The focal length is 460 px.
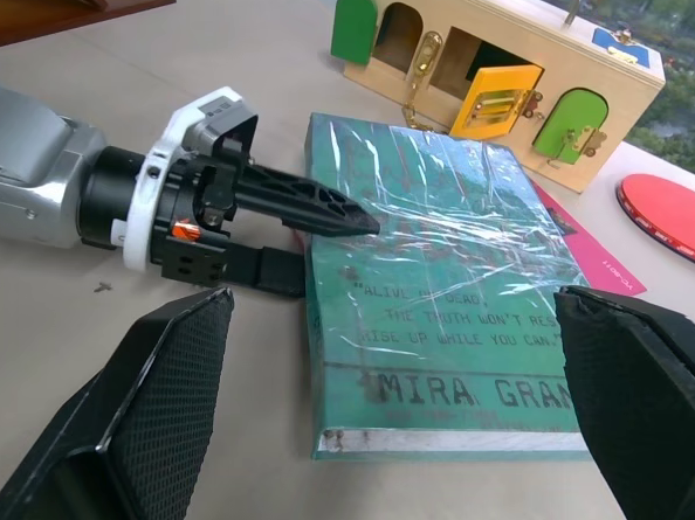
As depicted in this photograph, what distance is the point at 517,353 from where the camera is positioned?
221 mm

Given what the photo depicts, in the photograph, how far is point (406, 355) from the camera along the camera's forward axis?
204 millimetres

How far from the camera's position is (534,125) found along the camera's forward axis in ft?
1.466

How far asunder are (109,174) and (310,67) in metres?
0.336

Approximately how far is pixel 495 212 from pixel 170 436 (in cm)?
26.7

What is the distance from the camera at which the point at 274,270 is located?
262 mm

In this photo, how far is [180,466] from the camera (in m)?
0.073

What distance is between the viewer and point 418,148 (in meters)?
0.327

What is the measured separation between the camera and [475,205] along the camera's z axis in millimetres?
300

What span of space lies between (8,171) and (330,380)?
5.98 inches

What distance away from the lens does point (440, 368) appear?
0.203 meters

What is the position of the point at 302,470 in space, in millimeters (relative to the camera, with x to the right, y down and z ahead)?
(-20, 95, 208)

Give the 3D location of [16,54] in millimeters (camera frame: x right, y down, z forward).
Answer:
(-262, -163, 361)

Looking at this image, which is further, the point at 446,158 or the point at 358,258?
the point at 446,158

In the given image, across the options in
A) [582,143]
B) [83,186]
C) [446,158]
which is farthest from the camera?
[582,143]

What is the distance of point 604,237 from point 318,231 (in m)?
0.325

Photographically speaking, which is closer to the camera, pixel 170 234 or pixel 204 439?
pixel 204 439

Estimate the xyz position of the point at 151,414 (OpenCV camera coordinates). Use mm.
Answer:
(-28, 22, 65)

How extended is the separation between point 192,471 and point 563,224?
1.162ft

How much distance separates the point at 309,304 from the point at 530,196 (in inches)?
7.53

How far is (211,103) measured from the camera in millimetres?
232

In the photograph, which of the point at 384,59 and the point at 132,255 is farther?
the point at 384,59

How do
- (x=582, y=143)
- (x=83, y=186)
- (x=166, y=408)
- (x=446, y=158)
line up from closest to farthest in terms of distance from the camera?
(x=166, y=408) < (x=83, y=186) < (x=446, y=158) < (x=582, y=143)
